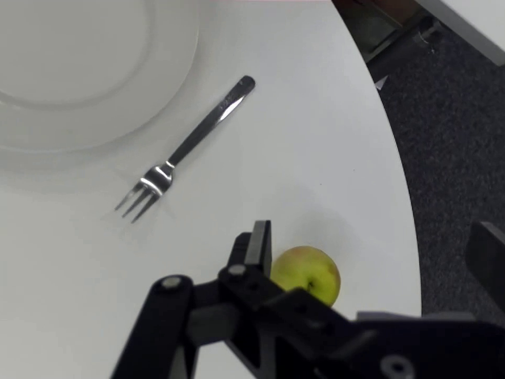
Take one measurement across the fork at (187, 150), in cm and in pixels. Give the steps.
Real span ≈ 18.7 cm
Edge pixels: (122, 216), (254, 83)
Span in pixels = √((254 - 122)² + (216 - 83)²) = 187 px
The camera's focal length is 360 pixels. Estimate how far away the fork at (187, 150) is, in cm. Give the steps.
Depth = focal length · real span / span in pixels = 360 · 18.7 / 187 = 36.0 cm
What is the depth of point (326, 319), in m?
0.086
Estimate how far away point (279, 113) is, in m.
0.389
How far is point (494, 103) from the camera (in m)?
1.348
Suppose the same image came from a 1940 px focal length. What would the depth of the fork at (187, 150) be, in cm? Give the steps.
Depth = focal length · real span / span in pixels = 1940 · 18.7 / 187 = 194.0 cm
